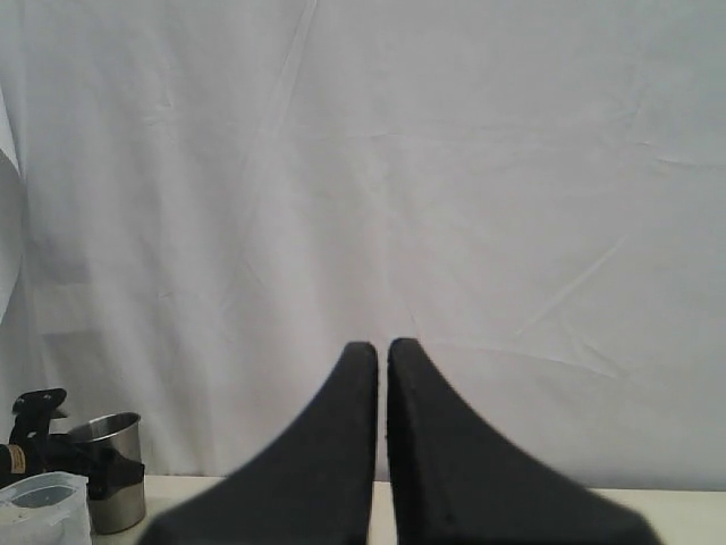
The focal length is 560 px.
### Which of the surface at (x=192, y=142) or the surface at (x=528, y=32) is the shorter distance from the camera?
the surface at (x=528, y=32)

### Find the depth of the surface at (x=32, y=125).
0.793 metres

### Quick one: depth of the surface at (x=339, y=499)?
0.060 metres

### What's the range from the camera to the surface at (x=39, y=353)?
0.829 metres

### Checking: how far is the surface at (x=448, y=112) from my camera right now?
0.676 metres

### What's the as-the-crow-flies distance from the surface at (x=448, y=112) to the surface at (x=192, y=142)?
0.341 metres

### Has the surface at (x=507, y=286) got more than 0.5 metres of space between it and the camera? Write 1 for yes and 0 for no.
1

